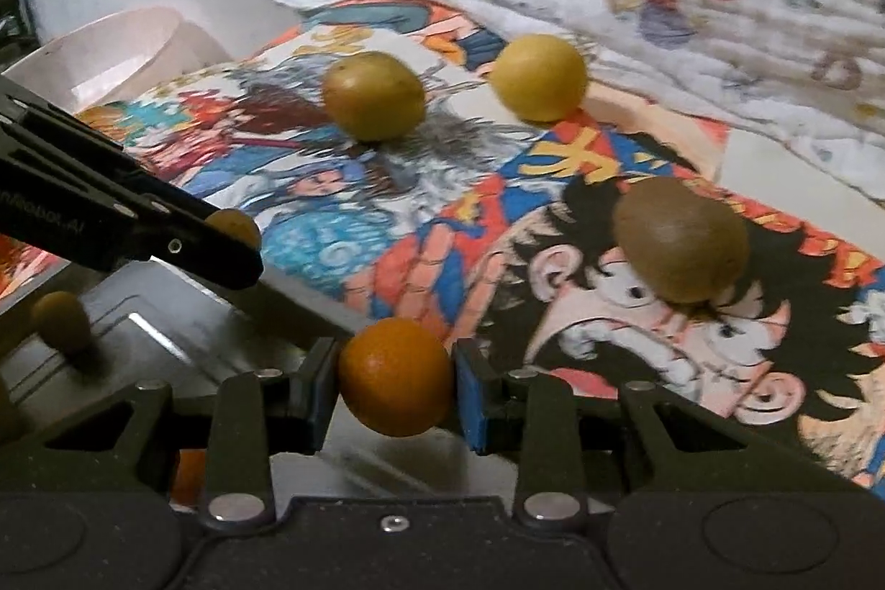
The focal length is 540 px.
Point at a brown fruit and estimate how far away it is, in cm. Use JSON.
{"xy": [59, 316], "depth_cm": 19.8}
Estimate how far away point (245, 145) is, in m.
0.324
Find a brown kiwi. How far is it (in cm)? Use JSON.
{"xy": [686, 244], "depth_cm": 19.3}
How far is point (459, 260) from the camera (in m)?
0.245
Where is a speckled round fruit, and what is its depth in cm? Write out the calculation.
Pixel: (395, 371)
Opposite edges: (367, 327), (426, 430)
Size in the image = √((426 − 367)² + (430 − 327)²) = 119 px
Physical size ≈ 3.0 cm
Depth = focal length × physical size / size in the image = 540 × 3.0 / 119 = 13.6 cm
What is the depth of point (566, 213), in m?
0.264
